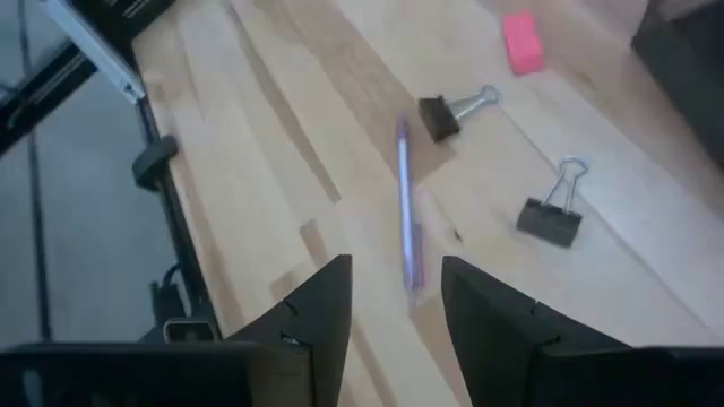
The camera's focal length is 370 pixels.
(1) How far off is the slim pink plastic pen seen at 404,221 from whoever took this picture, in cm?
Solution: 25.6
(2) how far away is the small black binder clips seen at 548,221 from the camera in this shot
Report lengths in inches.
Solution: 8.5
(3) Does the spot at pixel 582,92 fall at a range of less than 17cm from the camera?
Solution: no
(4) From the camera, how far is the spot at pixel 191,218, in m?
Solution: 0.339
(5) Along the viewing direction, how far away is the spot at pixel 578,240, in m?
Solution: 0.212
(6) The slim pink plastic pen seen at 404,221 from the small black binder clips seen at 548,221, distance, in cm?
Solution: 9.0
